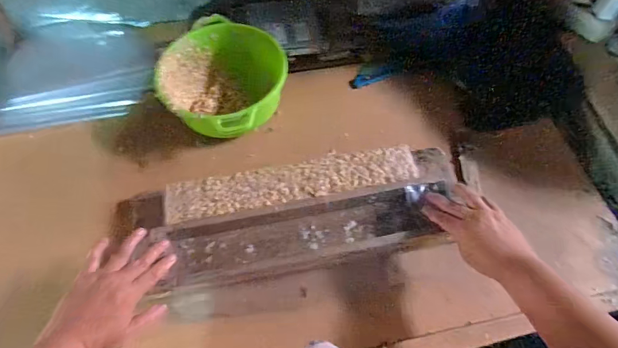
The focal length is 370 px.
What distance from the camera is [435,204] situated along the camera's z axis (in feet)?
1.671

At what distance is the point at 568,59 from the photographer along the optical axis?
28.15 inches

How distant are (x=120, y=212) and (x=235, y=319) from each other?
24.2 cm

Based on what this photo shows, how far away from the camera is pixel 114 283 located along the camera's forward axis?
0.436 m

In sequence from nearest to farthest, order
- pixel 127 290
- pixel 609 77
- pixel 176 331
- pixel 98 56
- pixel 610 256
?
pixel 127 290, pixel 176 331, pixel 610 256, pixel 609 77, pixel 98 56

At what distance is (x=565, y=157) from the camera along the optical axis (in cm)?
64.5

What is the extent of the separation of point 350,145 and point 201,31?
1.317 ft

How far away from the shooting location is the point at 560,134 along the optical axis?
2.181 feet

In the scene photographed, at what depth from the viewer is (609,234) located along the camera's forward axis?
57.3cm

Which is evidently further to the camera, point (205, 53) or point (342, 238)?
point (205, 53)

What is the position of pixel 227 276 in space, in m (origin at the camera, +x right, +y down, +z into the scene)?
(-0.115, 0.144, 0.521)

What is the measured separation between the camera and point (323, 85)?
2.792ft

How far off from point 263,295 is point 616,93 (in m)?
0.707

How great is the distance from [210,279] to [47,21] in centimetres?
65.4

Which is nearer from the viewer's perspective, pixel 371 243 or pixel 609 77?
pixel 371 243

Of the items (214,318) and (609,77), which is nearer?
(214,318)

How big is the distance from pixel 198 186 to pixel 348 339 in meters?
0.304

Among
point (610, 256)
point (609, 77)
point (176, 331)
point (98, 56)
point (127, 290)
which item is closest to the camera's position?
point (127, 290)

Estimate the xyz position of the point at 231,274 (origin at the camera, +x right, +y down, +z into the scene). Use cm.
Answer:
(-11.0, 14.2, 52.2)

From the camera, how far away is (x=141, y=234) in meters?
0.479

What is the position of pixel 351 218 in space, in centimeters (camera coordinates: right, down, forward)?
(6.4, 6.8, 56.2)

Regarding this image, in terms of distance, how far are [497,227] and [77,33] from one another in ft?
2.881

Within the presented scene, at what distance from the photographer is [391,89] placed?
0.820 m
